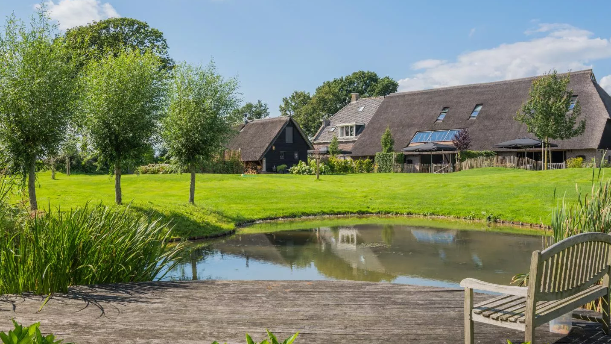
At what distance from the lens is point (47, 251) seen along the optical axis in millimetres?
5390

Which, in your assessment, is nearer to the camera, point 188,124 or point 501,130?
point 188,124

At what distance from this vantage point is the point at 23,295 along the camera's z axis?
5281 millimetres

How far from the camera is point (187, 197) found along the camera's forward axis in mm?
20178

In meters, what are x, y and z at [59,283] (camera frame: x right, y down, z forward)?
(-2.69, 1.22, 5.42)

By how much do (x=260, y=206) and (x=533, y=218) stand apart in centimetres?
966

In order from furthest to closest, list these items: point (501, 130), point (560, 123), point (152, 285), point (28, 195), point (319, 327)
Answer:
point (501, 130) → point (560, 123) → point (28, 195) → point (152, 285) → point (319, 327)

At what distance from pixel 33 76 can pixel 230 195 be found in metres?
9.58

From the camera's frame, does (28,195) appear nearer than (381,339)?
No

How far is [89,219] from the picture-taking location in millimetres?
6186

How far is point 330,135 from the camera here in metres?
49.2

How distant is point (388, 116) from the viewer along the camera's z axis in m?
44.3

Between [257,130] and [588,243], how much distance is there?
39360mm

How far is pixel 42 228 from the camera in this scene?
19.3 ft

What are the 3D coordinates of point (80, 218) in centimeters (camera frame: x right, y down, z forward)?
(-272, 56, 596)

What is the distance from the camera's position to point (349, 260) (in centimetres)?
1086

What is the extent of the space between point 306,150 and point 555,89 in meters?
20.3

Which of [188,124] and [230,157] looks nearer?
[188,124]

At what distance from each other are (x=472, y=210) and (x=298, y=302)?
13.9 m

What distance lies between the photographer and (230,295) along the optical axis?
17.9 feet

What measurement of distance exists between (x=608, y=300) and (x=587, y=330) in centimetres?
33

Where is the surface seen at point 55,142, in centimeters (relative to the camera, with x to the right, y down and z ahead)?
(-659, -77, 1304)

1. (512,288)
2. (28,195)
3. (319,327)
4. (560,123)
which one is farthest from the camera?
(560,123)
